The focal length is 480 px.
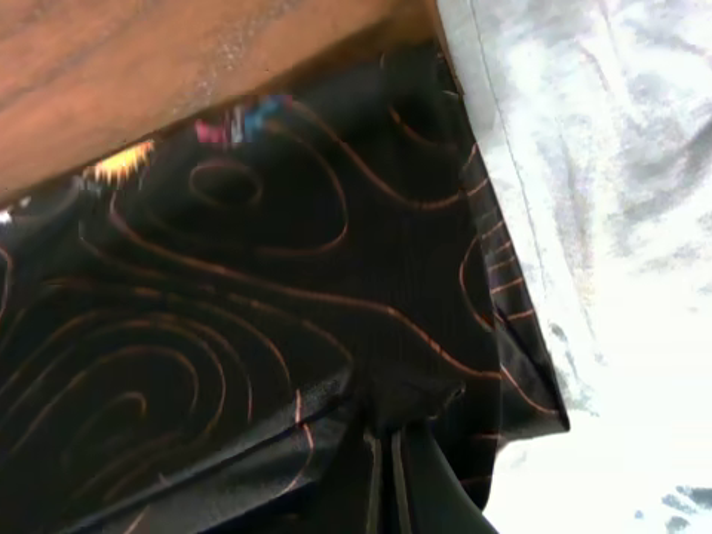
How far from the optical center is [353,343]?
19.7cm

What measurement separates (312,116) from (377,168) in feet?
0.100

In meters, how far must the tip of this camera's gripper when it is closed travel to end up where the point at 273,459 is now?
0.127

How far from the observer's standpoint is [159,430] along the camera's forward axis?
221 mm

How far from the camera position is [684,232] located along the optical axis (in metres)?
0.158

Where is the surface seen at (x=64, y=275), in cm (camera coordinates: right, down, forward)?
(-12.4, 0.3, 21.1)

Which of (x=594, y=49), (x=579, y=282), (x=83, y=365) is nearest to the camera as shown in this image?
(x=594, y=49)

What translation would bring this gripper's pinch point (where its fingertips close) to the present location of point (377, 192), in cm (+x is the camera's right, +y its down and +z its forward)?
(0.3, -6.3, 9.1)

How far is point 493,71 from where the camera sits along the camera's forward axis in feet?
0.533

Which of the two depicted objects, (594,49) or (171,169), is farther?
(171,169)

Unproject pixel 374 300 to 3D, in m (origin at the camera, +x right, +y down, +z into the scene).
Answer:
(0.008, 0.013, 0.193)

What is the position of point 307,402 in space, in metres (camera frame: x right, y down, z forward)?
(-0.020, 0.056, 0.202)

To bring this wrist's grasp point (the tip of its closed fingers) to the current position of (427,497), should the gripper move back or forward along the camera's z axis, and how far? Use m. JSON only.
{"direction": "back", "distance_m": 0.033}

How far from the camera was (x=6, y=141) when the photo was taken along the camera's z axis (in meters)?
0.189

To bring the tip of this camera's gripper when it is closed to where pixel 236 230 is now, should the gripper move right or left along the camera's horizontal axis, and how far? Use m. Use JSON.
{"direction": "left", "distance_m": 0.053}

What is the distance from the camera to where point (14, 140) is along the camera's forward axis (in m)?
0.189

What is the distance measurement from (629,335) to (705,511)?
0.335 feet

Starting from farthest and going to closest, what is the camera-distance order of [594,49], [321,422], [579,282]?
[321,422], [579,282], [594,49]

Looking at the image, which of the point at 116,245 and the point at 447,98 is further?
the point at 116,245

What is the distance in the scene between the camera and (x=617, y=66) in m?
0.154

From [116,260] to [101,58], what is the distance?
0.257 feet

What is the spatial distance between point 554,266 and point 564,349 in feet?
0.129

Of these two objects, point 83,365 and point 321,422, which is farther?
point 83,365

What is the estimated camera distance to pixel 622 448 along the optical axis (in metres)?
0.216

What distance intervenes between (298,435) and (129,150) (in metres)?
0.131

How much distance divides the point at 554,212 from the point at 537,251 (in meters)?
0.018

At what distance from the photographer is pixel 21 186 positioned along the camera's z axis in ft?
0.642
